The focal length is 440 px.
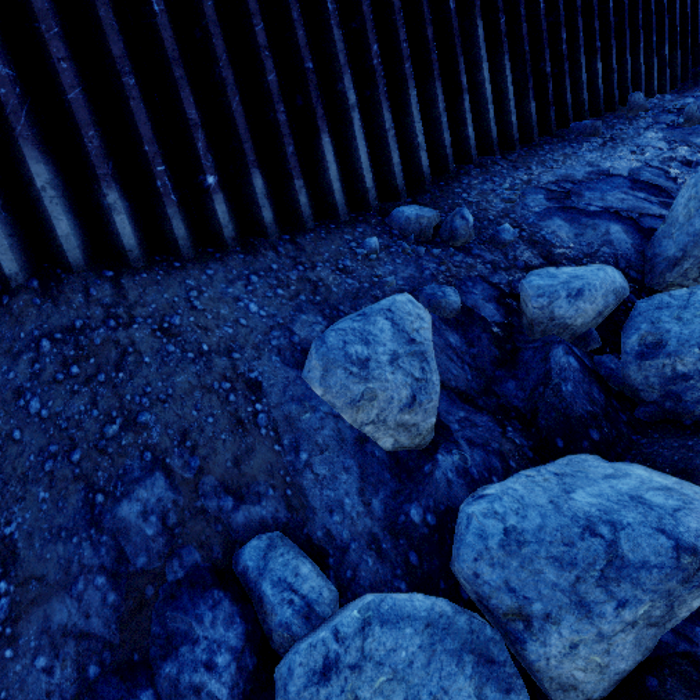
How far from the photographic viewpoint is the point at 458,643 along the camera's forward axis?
2.21 meters

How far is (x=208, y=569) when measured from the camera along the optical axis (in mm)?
2827

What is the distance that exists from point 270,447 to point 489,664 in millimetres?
1891

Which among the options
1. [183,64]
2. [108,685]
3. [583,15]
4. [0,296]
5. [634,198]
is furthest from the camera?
[583,15]

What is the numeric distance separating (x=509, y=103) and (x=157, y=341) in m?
6.38

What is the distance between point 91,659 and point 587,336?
14.4 ft

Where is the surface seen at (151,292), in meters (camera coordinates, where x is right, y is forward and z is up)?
(-1.88, 4.11, 0.54)

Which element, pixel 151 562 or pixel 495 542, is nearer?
pixel 495 542

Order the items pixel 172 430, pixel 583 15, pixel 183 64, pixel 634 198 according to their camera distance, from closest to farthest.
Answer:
pixel 172 430
pixel 183 64
pixel 634 198
pixel 583 15

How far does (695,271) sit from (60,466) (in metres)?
5.59

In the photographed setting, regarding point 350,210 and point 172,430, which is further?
point 350,210

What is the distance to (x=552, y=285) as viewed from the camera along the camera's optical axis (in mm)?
3884

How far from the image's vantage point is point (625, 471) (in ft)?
8.55

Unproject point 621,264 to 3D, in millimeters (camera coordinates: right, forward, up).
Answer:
(2816, 4716, 883)

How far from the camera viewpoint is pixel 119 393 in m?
3.43

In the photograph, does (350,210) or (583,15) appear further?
(583,15)

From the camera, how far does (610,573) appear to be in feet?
7.06

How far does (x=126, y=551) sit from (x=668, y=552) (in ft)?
10.0

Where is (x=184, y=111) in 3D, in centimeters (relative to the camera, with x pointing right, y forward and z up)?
(-166, 438, 239)

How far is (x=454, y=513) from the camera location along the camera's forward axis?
2976 mm

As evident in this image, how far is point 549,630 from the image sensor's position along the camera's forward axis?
2.16 metres

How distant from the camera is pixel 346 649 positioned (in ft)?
7.01

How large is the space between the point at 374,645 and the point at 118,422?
2.38 metres
